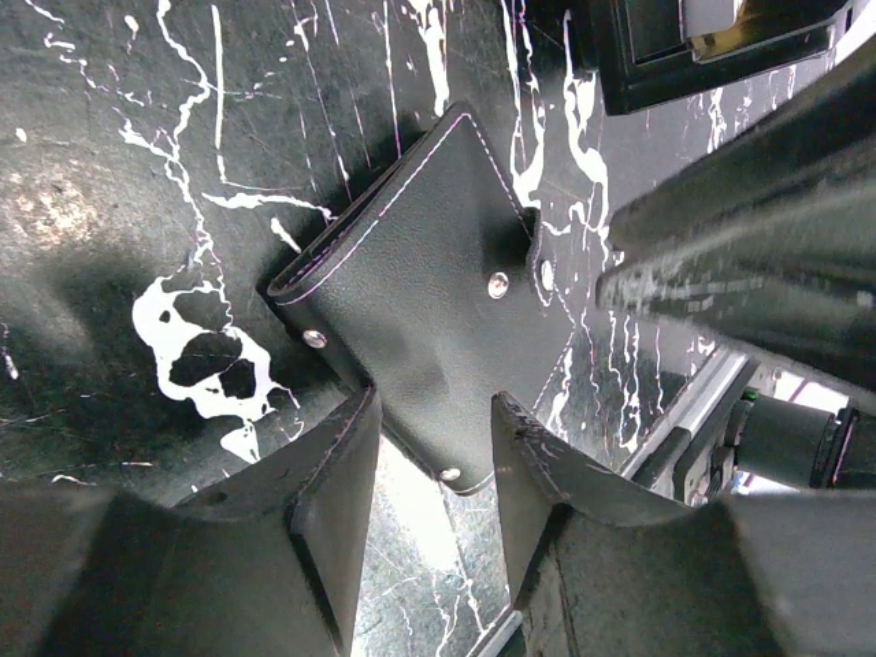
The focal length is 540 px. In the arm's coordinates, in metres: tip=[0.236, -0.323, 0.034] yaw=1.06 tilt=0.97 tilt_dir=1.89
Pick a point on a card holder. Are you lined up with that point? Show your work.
Card holder: pixel (418, 294)
Spot straight below the gripper: (407, 393)
Error right in the picture ≈ 0.002 m
Error up in the picture ≈ 0.029 m
Picture right, in the arm's axes = (cos(yaw), sin(yaw)) = (cos(1.06), sin(1.06)) = (0.489, 0.872)
Picture up, in the arm's axes = (-sin(yaw), cos(yaw)) = (-0.872, 0.489)
Move = error right × picture right + error up × picture up = 0.002 × (0.489, 0.872) + 0.029 × (-0.872, 0.489) = (-0.024, 0.016) m
Target = tip + move = (0.236, -0.323) + (-0.024, 0.016) = (0.212, -0.307) m
Length of the move = √((-0.024)² + 0.016²) = 0.029 m
Lined up (within 0.02 m)? 0.029 ≥ 0.02, so no
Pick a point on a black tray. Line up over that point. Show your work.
Black tray: pixel (686, 62)
Spot straight below the gripper: (407, 393)
Error right in the picture ≈ 0.082 m
Error up in the picture ≈ 0.100 m
Picture right, in the arm's axes = (cos(yaw), sin(yaw)) = (cos(1.06), sin(1.06)) = (0.489, 0.872)
Picture up, in the arm's axes = (-sin(yaw), cos(yaw)) = (-0.872, 0.489)
Move = error right × picture right + error up × picture up = 0.082 × (0.489, 0.872) + 0.100 × (-0.872, 0.489) = (-0.047, 0.120) m
Target = tip + move = (0.236, -0.323) + (-0.047, 0.120) = (0.189, -0.203) m
Length of the move = √((-0.047)² + 0.120²) = 0.129 m
Lined up already (within 0.02 m)? 0.129 ≥ 0.02, so no
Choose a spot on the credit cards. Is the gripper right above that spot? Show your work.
Credit cards: pixel (748, 40)
Spot straight below the gripper: (407, 393)
Error right in the picture ≈ 0.094 m
Error up in the picture ≈ 0.107 m
Picture right, in the arm's axes = (cos(yaw), sin(yaw)) = (cos(1.06), sin(1.06)) = (0.489, 0.872)
Picture up, in the arm's axes = (-sin(yaw), cos(yaw)) = (-0.872, 0.489)
Move = error right × picture right + error up × picture up = 0.094 × (0.489, 0.872) + 0.107 × (-0.872, 0.489) = (-0.047, 0.134) m
Target = tip + move = (0.236, -0.323) + (-0.047, 0.134) = (0.189, -0.189) m
Length of the move = √((-0.047)² + 0.134²) = 0.142 m
Lined up (within 0.02 m)? 0.142 ≥ 0.02, so no
